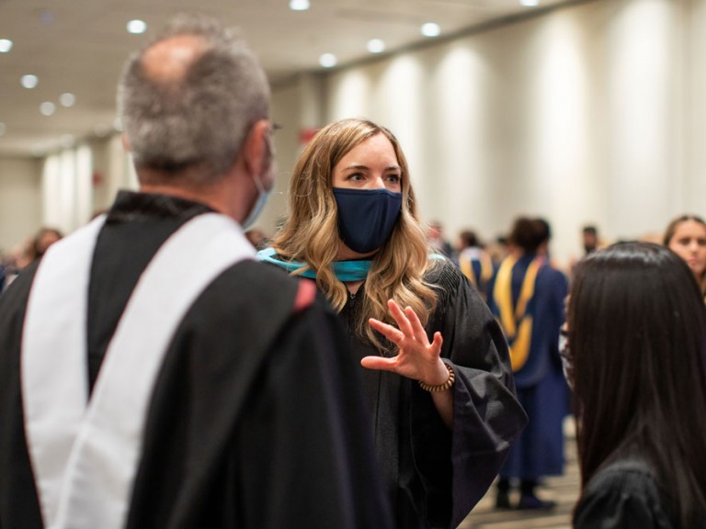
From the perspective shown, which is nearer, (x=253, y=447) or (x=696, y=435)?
(x=253, y=447)

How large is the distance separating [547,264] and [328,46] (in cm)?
969

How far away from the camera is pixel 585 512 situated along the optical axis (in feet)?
5.06

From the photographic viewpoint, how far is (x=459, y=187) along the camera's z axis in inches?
595

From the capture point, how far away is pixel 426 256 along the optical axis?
8.59ft

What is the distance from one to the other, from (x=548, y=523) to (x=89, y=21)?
10.6 m

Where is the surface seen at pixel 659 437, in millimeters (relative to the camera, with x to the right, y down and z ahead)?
(496, 281, 1586)

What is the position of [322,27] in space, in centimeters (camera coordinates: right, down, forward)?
(-46, -353, 1454)

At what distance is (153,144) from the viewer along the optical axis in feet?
4.72

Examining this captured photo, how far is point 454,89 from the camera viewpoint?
589 inches

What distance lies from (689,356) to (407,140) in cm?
1461

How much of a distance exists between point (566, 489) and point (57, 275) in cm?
636

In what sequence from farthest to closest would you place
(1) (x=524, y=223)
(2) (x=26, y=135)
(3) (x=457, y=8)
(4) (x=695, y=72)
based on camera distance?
(2) (x=26, y=135) > (3) (x=457, y=8) > (4) (x=695, y=72) > (1) (x=524, y=223)

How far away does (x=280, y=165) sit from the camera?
1919 cm

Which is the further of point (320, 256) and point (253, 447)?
point (320, 256)

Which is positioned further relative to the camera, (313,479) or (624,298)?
(624,298)

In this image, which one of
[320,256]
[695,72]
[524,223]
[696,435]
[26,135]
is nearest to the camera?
[696,435]

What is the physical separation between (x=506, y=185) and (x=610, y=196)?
2.44m

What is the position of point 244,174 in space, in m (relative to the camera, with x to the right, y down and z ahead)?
(-0.17, -0.14, 1.50)

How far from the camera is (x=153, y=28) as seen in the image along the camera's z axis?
14.4 m

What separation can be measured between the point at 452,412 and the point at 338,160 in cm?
77

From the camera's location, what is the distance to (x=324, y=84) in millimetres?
18625

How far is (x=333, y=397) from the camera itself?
1.39m
